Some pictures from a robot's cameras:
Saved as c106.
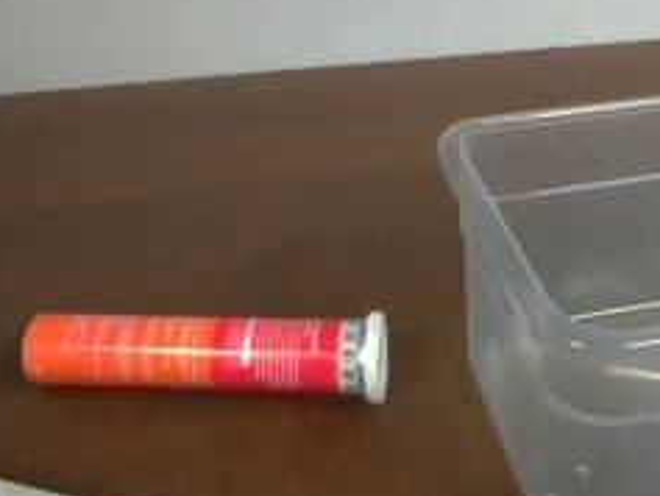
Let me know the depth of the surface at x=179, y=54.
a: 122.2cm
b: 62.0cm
b

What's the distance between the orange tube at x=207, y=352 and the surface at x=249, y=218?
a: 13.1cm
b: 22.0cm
a

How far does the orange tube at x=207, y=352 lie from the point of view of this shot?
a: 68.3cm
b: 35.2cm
b

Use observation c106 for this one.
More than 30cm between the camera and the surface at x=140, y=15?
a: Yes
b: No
a

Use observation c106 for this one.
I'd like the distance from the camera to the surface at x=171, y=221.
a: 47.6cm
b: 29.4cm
a

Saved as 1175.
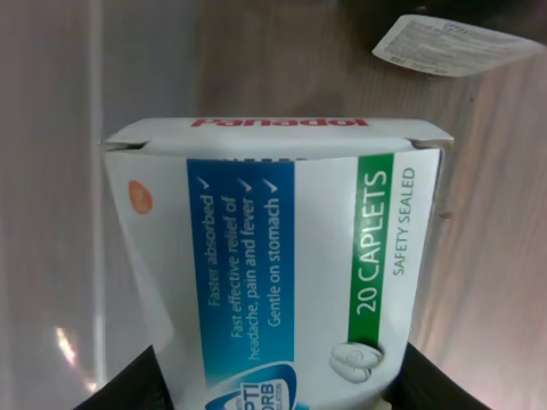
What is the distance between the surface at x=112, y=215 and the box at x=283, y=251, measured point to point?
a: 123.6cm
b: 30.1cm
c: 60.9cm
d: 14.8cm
d

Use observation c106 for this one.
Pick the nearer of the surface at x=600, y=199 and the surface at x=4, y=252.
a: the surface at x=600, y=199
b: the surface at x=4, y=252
a

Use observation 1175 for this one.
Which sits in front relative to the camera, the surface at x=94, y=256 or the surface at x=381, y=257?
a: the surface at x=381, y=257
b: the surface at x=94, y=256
a

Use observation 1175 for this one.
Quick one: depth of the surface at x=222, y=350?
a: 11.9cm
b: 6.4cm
b

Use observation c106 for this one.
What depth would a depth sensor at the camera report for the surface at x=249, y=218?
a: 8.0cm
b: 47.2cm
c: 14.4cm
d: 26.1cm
b

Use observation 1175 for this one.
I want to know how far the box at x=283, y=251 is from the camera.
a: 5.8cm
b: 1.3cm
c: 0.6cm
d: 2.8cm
a

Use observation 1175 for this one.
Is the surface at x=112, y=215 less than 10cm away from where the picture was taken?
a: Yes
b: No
b

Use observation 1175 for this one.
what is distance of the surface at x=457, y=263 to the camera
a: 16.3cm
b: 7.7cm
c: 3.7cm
a

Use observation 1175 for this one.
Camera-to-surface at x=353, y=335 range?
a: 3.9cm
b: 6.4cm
b

